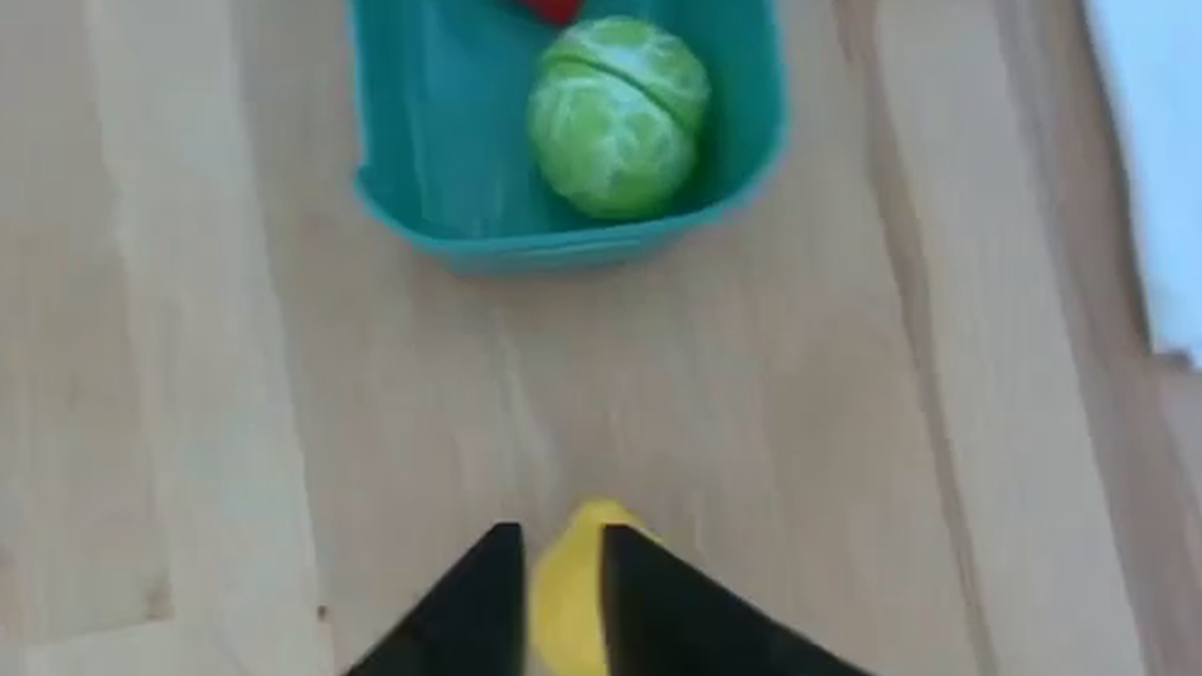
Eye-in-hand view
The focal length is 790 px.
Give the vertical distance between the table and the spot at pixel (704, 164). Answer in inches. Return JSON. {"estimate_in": 1.1}
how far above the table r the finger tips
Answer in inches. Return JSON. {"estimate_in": 4.9}
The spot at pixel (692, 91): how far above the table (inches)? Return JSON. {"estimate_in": 1.5}
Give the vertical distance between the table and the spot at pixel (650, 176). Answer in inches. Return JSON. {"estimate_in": 1.4}
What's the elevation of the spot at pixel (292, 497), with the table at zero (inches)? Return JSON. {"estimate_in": 0.0}
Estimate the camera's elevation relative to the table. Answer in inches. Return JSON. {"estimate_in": 9.3}
